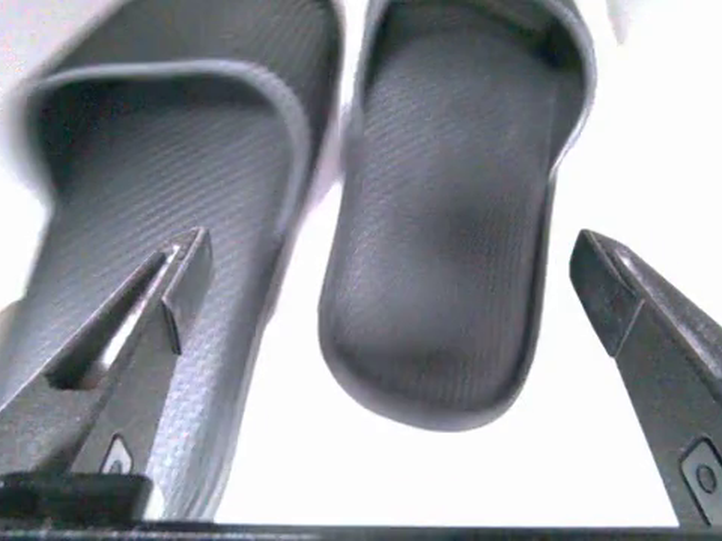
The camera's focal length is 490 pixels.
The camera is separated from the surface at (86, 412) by 0.07 metres.
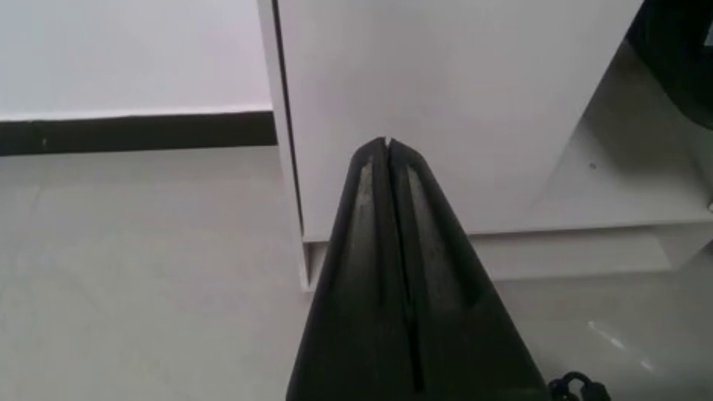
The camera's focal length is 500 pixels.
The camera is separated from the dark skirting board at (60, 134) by 0.58 metres.
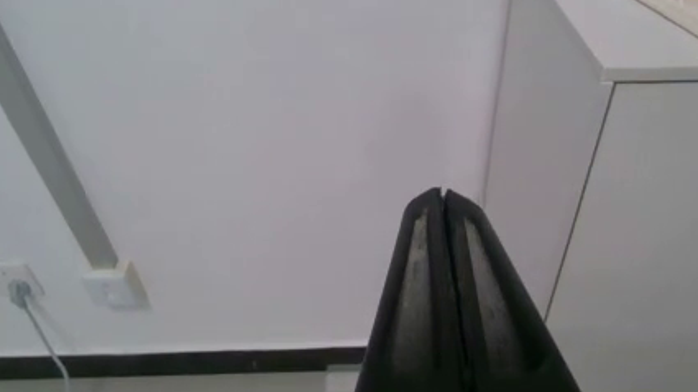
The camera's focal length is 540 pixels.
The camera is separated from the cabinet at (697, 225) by 0.33 metres.
